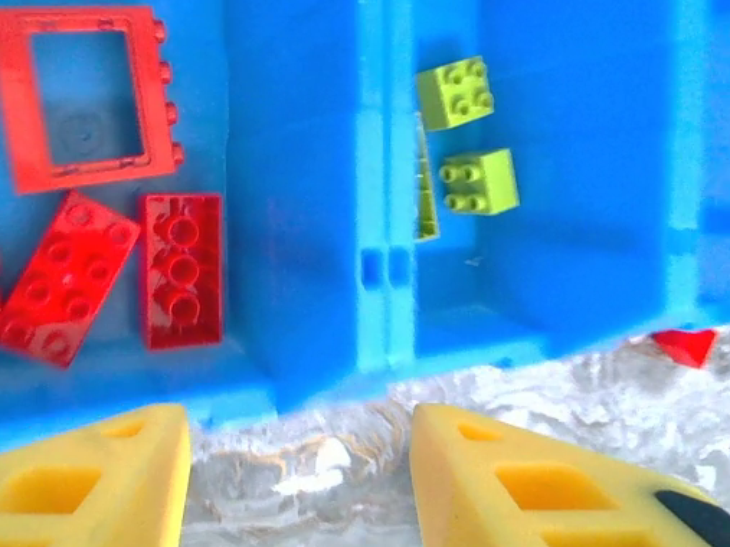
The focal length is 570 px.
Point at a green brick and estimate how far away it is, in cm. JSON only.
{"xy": [455, 98], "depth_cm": 29.0}
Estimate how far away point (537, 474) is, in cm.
6.9
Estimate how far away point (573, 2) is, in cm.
26.4
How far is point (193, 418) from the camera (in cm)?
20.6
